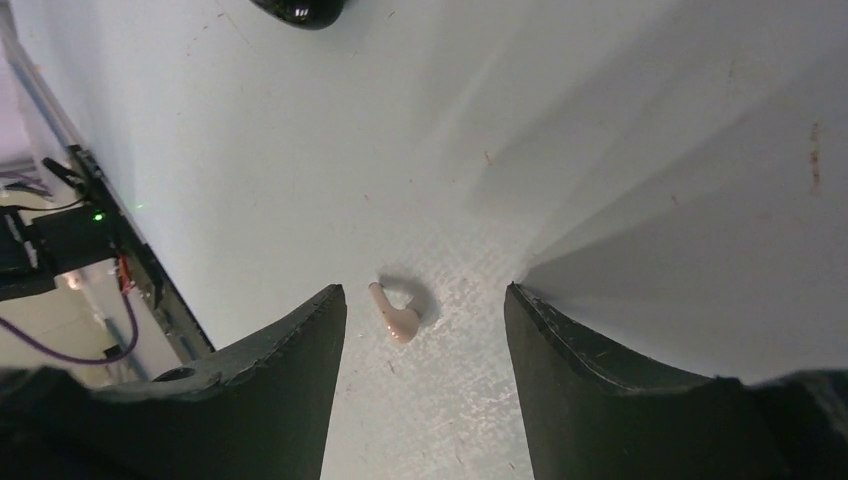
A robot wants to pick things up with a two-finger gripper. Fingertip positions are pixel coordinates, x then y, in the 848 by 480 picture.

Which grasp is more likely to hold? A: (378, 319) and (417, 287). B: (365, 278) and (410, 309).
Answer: A

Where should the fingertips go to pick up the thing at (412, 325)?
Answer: [[390, 348], [419, 275]]

